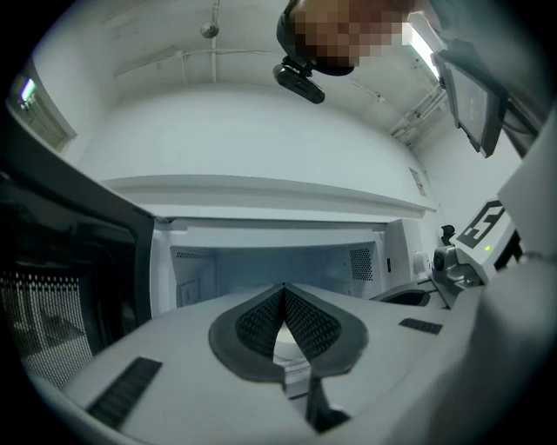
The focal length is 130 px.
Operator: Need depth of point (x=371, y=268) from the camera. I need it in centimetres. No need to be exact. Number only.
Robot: 18
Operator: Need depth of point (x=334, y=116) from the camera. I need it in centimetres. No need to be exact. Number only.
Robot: 126
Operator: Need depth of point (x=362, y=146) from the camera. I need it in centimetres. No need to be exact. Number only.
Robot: 120
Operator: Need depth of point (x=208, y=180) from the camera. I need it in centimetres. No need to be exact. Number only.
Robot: 75
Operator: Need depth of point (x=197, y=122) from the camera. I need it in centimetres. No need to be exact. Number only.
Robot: 79
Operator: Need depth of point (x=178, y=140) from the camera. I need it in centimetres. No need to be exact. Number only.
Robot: 72
